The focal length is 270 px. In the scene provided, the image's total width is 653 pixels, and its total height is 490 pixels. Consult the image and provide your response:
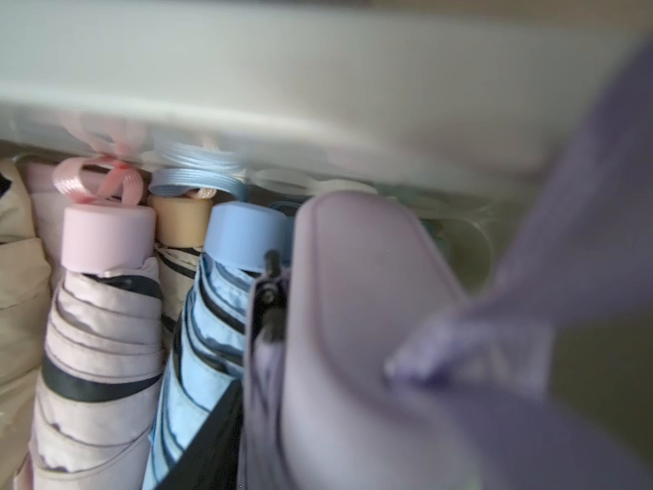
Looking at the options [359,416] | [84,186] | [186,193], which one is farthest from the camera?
[186,193]

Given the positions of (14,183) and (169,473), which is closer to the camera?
(169,473)

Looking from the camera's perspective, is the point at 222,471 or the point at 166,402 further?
the point at 166,402

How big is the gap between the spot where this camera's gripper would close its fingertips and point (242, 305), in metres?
0.038

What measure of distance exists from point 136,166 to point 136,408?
0.324 feet

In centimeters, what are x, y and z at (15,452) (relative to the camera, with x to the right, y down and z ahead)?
(-13.0, 8.1, 10.4)

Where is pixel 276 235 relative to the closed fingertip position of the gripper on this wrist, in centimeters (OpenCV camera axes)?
(-1.2, -5.3, 1.3)

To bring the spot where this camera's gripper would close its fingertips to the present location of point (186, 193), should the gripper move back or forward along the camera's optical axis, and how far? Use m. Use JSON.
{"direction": "forward", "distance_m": 0.039}

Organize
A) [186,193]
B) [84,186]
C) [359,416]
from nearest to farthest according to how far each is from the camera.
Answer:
[359,416]
[84,186]
[186,193]

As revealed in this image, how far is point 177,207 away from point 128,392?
79 mm

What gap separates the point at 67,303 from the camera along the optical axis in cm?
9.6

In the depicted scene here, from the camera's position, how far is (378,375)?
0.208 ft

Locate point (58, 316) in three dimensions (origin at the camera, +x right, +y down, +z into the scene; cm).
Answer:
(-10.2, 2.5, 9.6)

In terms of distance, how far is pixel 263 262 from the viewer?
106 millimetres

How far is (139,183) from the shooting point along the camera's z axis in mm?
120

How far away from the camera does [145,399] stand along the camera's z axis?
0.375 ft

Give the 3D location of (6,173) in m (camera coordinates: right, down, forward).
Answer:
(-0.131, -0.027, 0.101)

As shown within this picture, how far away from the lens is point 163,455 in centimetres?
10.0

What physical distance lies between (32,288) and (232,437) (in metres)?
0.110

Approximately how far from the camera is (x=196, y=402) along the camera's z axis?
9.7cm

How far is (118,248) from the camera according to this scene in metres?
0.100

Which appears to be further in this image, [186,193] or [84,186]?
[186,193]

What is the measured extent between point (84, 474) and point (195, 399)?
0.184 feet

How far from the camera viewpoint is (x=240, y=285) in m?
0.103

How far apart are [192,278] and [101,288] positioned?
0.043m
